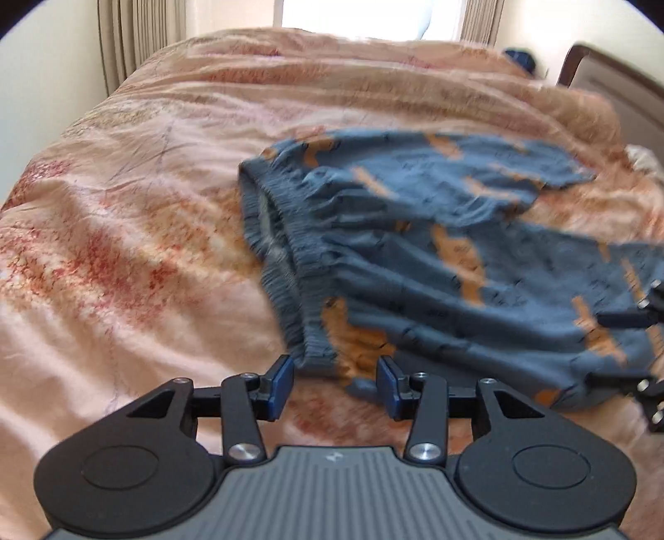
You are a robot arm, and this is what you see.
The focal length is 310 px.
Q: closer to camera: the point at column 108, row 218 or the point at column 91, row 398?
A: From the camera's viewpoint, the closer of the point at column 108, row 218 and the point at column 91, row 398 is the point at column 91, row 398.
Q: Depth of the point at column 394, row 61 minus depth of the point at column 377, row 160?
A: Taking the point at column 377, row 160 as the reference, the point at column 394, row 61 is farther away by 350 millimetres.
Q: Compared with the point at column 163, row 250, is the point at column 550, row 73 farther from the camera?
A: Yes.
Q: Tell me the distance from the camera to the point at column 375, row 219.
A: Along the camera's viewing axis, the point at column 375, row 219 is 234 millimetres out.
